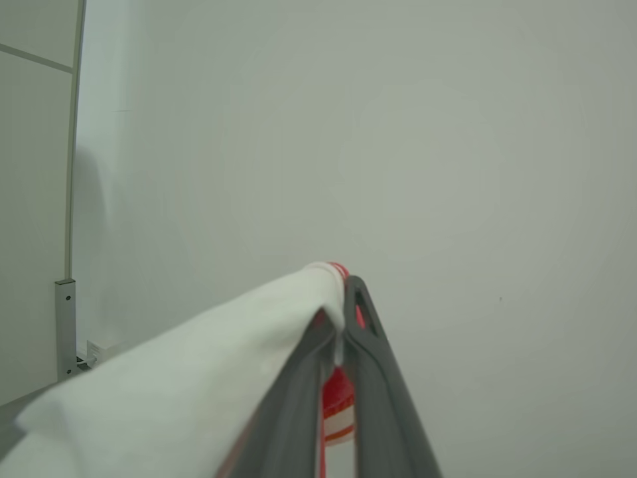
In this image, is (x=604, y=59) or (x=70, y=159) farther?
(x=70, y=159)

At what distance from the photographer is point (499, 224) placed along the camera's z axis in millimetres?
531

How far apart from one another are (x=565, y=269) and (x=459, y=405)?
31.0 centimetres

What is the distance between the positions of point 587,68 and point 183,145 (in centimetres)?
82.0

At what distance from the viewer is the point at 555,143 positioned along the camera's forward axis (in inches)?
19.23

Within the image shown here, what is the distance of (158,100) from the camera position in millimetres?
856

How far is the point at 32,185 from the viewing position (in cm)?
77.9

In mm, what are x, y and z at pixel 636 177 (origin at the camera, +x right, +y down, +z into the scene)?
(472, -94, 441)

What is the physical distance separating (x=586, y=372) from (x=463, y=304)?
0.224 metres

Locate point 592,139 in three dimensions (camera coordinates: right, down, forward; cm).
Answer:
(41.6, -15.4, 46.5)

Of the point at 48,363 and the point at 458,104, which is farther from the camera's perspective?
the point at 48,363

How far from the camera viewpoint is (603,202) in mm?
462

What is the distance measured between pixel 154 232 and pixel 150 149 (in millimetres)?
214

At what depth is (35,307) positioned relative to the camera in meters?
0.829

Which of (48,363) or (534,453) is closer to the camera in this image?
(534,453)

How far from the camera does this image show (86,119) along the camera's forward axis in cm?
98.3

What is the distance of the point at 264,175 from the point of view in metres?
0.737
